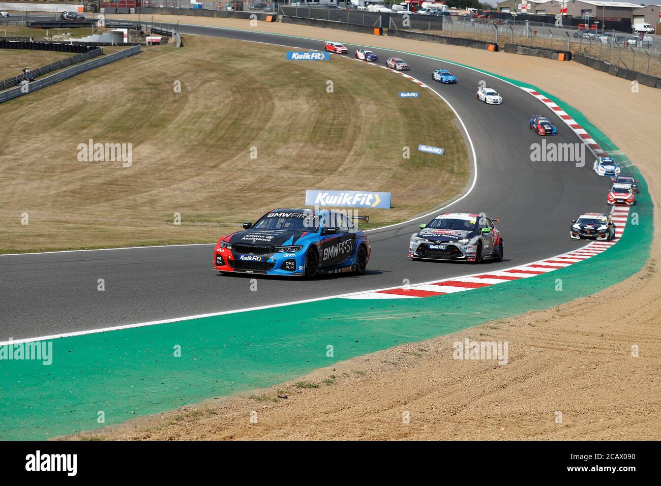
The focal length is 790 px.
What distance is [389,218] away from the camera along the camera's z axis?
34344mm

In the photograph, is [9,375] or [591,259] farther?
[591,259]

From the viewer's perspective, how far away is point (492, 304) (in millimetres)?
13805

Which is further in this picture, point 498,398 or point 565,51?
point 565,51

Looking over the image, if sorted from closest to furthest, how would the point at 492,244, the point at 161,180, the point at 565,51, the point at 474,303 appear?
the point at 474,303
the point at 492,244
the point at 161,180
the point at 565,51

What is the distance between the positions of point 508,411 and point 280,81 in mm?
60203

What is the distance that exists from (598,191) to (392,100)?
70.1ft

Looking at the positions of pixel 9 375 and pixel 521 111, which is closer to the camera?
pixel 9 375

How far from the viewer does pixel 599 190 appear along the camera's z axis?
45.1 metres

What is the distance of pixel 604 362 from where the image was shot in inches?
370

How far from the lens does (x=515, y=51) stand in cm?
7881

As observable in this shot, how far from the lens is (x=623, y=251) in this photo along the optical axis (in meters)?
26.2

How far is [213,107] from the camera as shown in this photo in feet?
189

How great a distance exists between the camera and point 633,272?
19516 millimetres

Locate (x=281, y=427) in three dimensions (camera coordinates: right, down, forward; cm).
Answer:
(-41, 156, 662)

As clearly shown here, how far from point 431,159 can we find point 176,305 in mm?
40010

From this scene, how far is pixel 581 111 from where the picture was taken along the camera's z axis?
201 feet

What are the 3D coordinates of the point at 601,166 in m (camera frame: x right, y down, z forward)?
(16.72, -4.69, 48.50)

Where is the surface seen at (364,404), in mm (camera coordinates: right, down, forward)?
(324, 1528, 7410)

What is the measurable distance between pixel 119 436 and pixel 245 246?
9312 millimetres

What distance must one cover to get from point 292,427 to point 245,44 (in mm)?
76774

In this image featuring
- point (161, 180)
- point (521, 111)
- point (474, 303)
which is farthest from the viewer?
point (521, 111)
